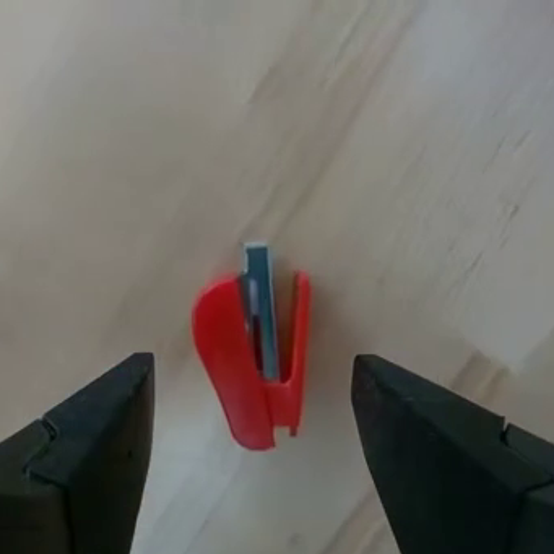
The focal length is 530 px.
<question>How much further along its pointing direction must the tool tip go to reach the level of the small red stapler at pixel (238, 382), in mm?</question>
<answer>~9 mm.</answer>
